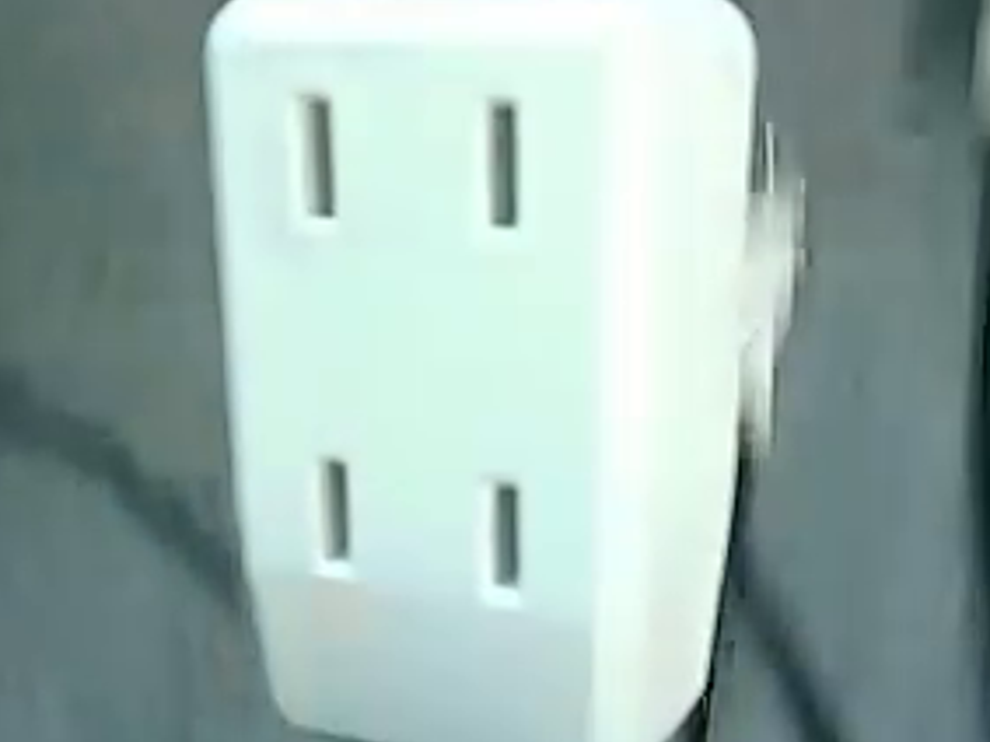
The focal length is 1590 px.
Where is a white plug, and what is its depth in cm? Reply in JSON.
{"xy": [484, 201], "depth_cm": 10.0}
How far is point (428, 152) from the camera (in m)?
0.10
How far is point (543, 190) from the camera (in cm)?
9.8
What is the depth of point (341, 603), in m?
0.12
